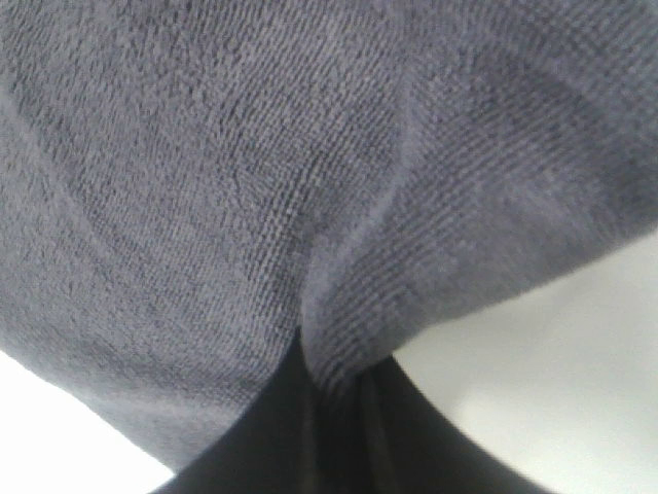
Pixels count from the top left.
What is the distance between the camera and the towel seen at 257,175? 11.8 cm.
What's the distance from my viewpoint to pixel 167,152? 12.8 cm.
how much further is pixel 126,364 than pixel 340,348 from the cam 4.5 cm.
If you measured straight from pixel 327,320 to the towel seen at 257,175 with a ruler, what would you get? 3.8 cm.
depth from camera for pixel 115,146 13.4 cm.
distance from camera to pixel 163,457? 14.3 cm.
Guess how far pixel 327,320 is from the lens. 10.2 cm.
Depth of pixel 277,273 from the viewer? 11.7 cm.
